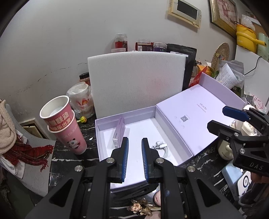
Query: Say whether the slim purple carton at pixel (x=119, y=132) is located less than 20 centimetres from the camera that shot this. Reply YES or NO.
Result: NO
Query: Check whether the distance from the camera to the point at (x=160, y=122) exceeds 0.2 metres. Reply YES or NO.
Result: YES
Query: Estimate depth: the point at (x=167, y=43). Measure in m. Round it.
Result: That's 0.44 metres.
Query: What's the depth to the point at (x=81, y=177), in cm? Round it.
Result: I'd say 6 centimetres.
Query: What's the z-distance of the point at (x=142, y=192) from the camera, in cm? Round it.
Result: Approximately 19 centimetres.
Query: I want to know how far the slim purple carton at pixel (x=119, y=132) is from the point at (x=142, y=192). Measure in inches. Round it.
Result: Just about 7 inches.
